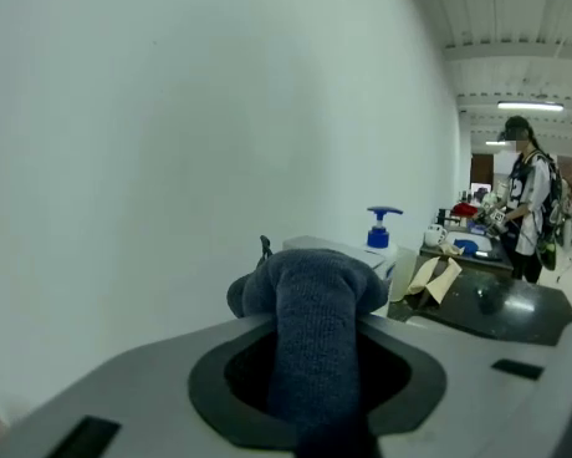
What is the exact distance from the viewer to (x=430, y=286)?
1.045ft

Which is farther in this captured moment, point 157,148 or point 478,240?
point 478,240

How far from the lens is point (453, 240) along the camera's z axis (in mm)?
842

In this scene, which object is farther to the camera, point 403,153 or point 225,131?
point 403,153

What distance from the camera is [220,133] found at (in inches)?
6.97

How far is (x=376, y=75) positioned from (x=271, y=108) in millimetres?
361

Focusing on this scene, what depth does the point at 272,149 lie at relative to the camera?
0.22 meters

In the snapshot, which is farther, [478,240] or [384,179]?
[478,240]

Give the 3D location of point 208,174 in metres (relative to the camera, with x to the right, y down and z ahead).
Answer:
(-0.079, -0.054, 0.180)

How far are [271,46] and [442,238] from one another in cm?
117.3

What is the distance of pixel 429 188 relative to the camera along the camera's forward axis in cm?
81.9

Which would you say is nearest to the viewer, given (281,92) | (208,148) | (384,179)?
(208,148)

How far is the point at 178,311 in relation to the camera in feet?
0.60

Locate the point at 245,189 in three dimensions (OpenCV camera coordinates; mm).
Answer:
(-47, -44, 210)

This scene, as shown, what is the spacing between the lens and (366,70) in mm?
316

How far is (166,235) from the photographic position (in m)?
0.17

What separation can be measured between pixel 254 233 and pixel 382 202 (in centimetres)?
38.0

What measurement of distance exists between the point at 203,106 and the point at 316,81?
186 mm

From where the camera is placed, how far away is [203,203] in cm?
18.3

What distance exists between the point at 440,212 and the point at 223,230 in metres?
1.37

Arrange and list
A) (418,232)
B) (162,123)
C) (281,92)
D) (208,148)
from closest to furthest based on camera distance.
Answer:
(162,123) → (208,148) → (281,92) → (418,232)

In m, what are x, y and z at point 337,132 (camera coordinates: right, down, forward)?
(0.088, -0.169, 0.293)

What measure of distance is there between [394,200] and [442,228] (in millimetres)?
688
